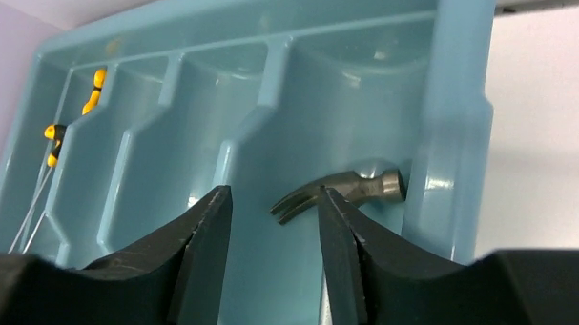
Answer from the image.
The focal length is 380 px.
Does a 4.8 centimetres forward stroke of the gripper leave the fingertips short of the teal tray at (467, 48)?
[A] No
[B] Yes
[A]
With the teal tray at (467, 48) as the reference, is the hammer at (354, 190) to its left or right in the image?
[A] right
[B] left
[B]
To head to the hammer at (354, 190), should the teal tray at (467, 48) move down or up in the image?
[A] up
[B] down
[B]
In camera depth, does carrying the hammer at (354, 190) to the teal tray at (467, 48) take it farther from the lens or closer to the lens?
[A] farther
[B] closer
[B]
